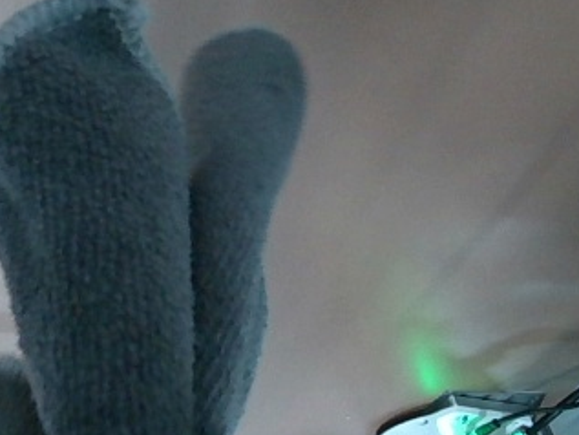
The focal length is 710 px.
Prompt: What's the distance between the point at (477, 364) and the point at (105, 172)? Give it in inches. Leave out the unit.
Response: 34.1

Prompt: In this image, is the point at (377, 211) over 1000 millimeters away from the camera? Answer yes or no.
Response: no

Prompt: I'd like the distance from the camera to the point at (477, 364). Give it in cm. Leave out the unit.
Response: 91.4

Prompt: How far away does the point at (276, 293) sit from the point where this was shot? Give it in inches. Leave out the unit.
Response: 27.8

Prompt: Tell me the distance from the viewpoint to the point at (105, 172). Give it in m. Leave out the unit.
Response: 0.109

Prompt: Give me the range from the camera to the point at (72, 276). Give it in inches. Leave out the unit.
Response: 4.1

